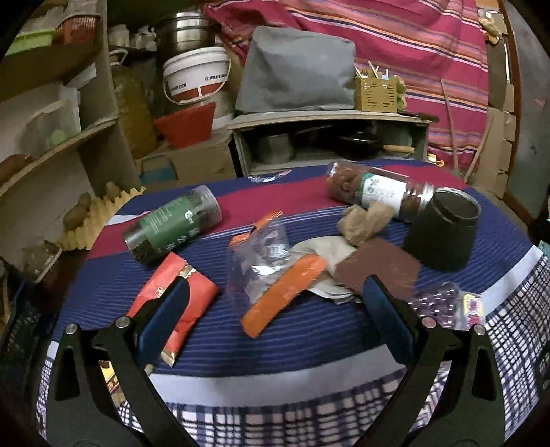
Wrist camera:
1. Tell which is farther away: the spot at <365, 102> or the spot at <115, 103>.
spot at <365, 102>
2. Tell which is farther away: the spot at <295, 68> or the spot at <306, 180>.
spot at <295, 68>
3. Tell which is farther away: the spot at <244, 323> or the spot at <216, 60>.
spot at <216, 60>
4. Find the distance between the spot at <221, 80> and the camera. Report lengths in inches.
28.3
